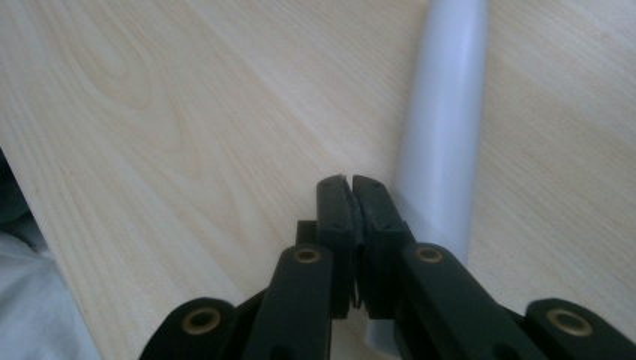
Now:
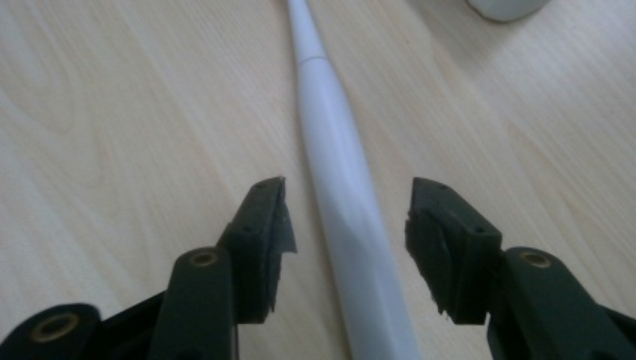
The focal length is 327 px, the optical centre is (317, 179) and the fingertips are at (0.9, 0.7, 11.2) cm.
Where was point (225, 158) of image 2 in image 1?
[302, 101]
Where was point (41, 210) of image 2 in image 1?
[131, 180]
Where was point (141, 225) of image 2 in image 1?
[226, 180]
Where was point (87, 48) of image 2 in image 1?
[156, 32]
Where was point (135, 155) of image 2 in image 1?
[211, 114]
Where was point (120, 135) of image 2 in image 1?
[194, 99]
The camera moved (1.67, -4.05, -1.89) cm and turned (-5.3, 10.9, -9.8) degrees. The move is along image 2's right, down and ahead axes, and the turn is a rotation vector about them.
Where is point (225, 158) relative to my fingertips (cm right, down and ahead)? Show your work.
In image 1: (302, 101)
Lens distortion: small
Without the rotation = (302, 101) rotated by (5.3, -10.9, 9.8) degrees = (254, 59)
Parallax in y = 59 − 158 = -99 px
Pixels from centre = 59 − 179 = -120 px
Depth = (focal length × move down − pixels from centre × move ahead) ÷ parallax = (327 × (-4.05) − (-120) × (-1.89)) ÷ (-99) = (-1324.35 − 226.8) ÷ (-99) = -1551.15 ÷ (-99) = 15.7 cm
Right of the camera = (x − centre x) × depth ÷ focal length = (225 − 317) × 15.7 ÷ 327 = -4.4 cm
Down from the camera = (y − centre y) × depth ÷ focal length = (158 − 179) × 15.7 ÷ 327 = -1.0 cm
Offset = (right, down, depth) − fingertips = (-4.4, -1.0, 15.7) − (0.9, 0.7, 11.2) = (-5.3, -1.7, 4.5) cm
Would closing now pinch that exact spot? no
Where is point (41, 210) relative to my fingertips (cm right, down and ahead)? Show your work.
In image 1: (131, 180)
Lens distortion: small
Without the rotation = (131, 180) rotated by (5.3, -10.9, 9.8) degrees = (41, 105)
Parallax in y = 105 − 210 = -105 px
Pixels from centre = 105 − 179 = -74 px
Depth = (focal length × move down − pixels from centre × move ahead) ÷ parallax = (327 × (-4.05) − (-74) × (-1.89)) ÷ (-105) = (-1324.35 − 139.86) ÷ (-105) = -1464.21 ÷ (-105) = 13.9 cm
Right of the camera ≈ -11.9 cm
Down from the camera ≈ 1.3 cm
Offset = (right, down, depth) − fingertips = (-11.9, 1.3, 13.9) − (0.9, 0.7, 11.2) = (-12.8, 0.6, 2.7) cm
Would closing now pinch that exact spot? no
